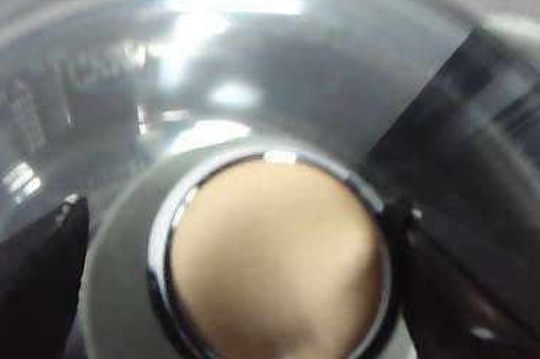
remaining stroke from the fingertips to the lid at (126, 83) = 9.6cm.
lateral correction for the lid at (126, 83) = Left.
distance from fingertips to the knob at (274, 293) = 2.1cm.
